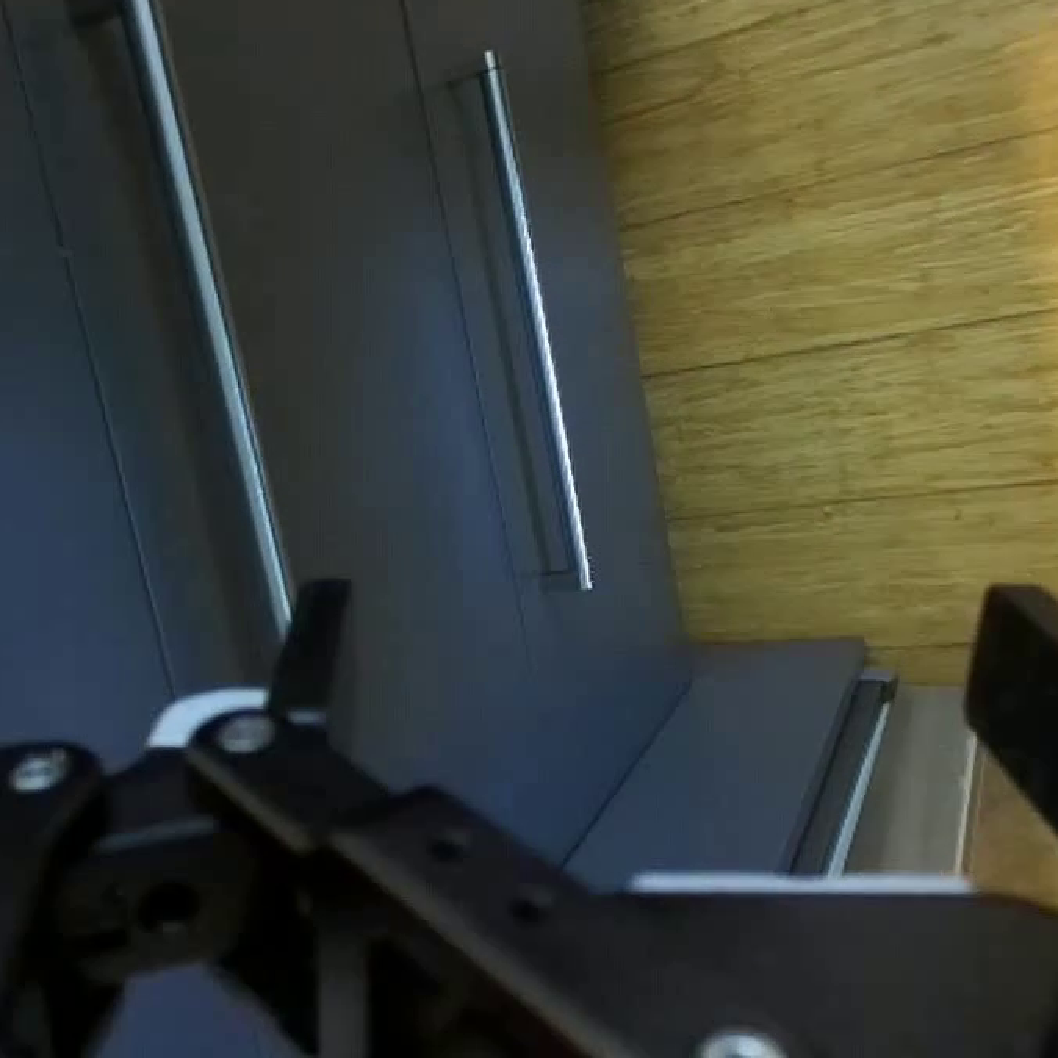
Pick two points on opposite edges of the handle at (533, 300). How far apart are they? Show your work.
Physical size ≈ 34.6 cm
Edge pixels: (486, 51), (588, 589)
Apparent size = √((588 - 486)² + (589 - 51)²) = 548 px
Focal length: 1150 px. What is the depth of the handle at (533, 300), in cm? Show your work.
Depth = focal length × physical size / apparent size = 1150 × 34.6 / 548 = 72.6 cm
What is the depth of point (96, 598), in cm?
40.6
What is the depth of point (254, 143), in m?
0.518
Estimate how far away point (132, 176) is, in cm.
44.4
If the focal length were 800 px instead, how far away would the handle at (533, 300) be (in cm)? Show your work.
Depth = focal length × physical size / apparent size = 800 × 34.6 / 548 = 50.5 cm
